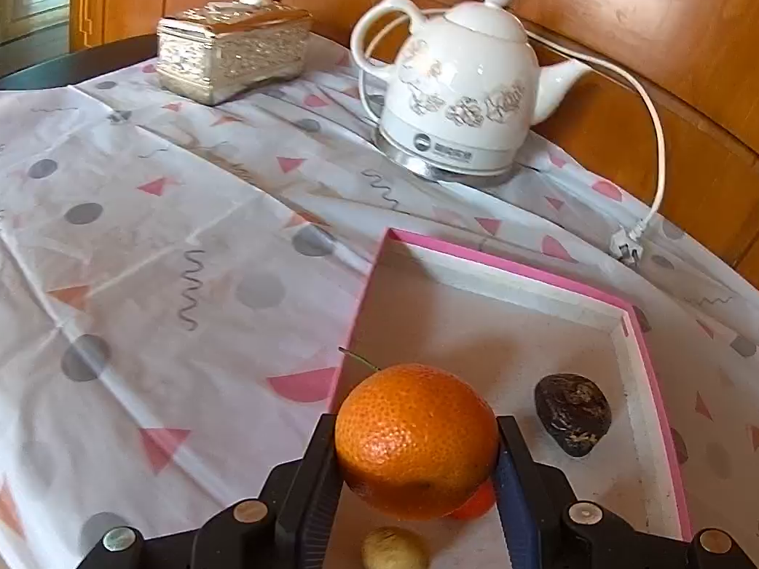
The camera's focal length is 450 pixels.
- Suppose the arm on whichever side of the frame is closer handles the dark lumpy fruit near 574,411. Is that the right-side arm?
- yes
- If the picture were reflected across its vertical centre line, is the dark lumpy fruit near 574,411 then to the left or right of the orange near 417,437?
- left
- Does the dark lumpy fruit near 574,411 miss out on being the less distant of it and the orange near 417,437 from the lens?
- yes
